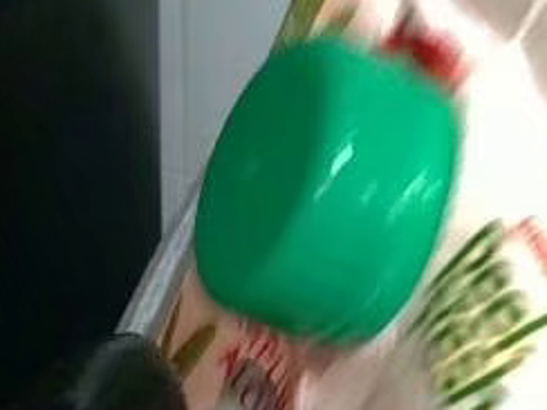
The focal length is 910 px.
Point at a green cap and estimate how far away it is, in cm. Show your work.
Position in the image: (328, 189)
Opposite edges: (269, 325), (388, 54)
Size in the image = √((388 - 269)² + (325 - 54)²) = 296 px
Real size ≈ 3.0 cm
Depth = focal length · real size / size in the image = 910 · 3.0 / 296 = 9.2 cm
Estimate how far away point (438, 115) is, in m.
0.09
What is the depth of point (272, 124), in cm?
9.4
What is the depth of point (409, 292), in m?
0.09
